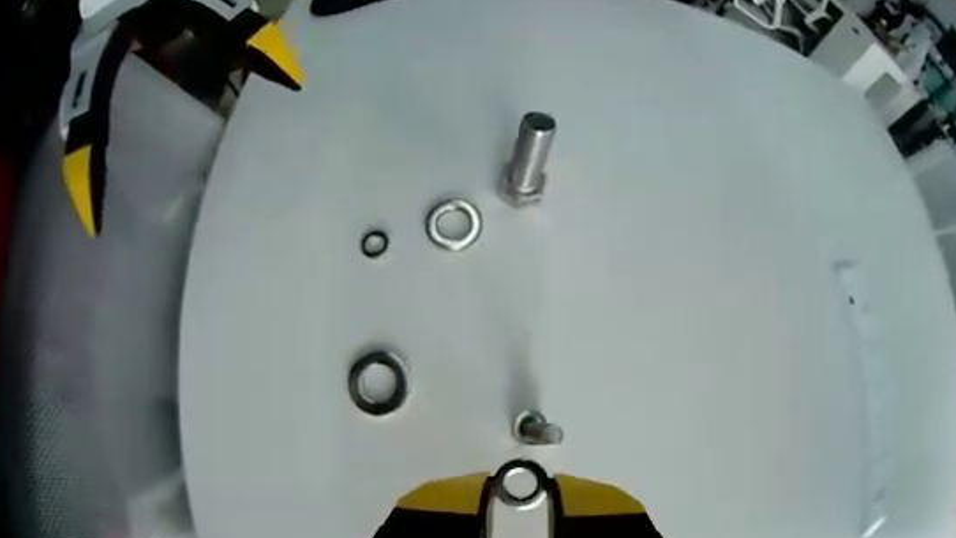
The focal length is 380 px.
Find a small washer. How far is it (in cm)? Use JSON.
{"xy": [457, 205], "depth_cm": 22.9}
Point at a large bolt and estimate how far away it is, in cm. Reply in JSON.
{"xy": [522, 182], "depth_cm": 21.8}
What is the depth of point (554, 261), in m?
0.23
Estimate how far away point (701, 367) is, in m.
0.22
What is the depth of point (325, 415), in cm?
18.9
